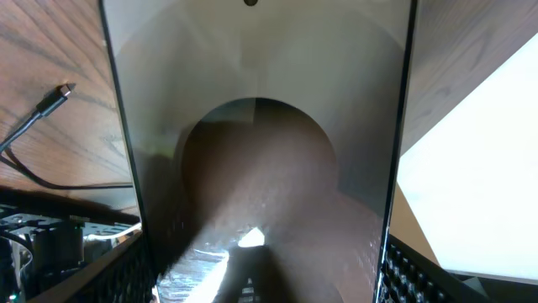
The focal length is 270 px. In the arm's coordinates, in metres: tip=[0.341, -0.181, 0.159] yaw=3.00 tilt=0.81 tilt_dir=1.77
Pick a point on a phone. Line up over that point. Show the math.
Phone: pixel (261, 82)
Where the gripper would land: (268, 248)
Error right in the picture: about 0.011 m, after correcting for the viewing angle (in raw pixels, the point is left of the landing spot)
Error up in the picture: about 0.038 m
Picture right, in the arm's axes = (cos(yaw), sin(yaw)) = (cos(3.00), sin(3.00)) = (-0.990, 0.141)
Picture up, in the arm's axes = (-sin(yaw), cos(yaw)) = (-0.141, -0.990)
Move = error right * picture right + error up * picture up = 0.011 * (-0.990, 0.141) + 0.038 * (-0.141, -0.990) = (-0.016, -0.036) m
Goal = tip + move = (0.341, -0.181) + (-0.016, -0.036) = (0.325, -0.217) m
Length of the move = sqrt((-0.016)^2 + (-0.036)^2) = 0.039 m
Lined up before the move (within 0.02 m)? 0.039 >= 0.02, so no
